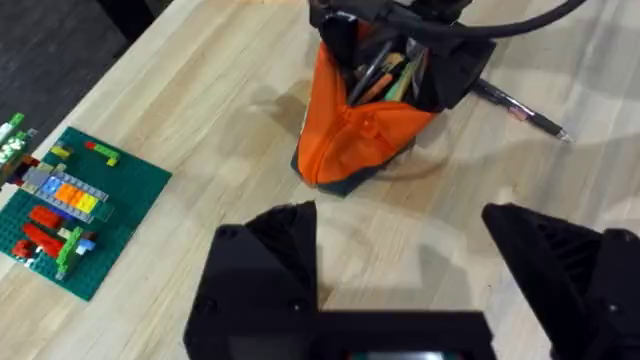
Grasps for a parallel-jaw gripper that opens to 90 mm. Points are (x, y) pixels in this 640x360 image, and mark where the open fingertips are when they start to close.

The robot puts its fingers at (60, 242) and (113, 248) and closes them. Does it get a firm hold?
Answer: Yes

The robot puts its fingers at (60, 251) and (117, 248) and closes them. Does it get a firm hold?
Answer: Yes

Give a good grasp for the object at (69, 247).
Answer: [[54, 248], [119, 245]]

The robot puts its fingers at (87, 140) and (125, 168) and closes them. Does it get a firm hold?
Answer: Yes

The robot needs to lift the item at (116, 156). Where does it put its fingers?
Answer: [[95, 164], [116, 143]]

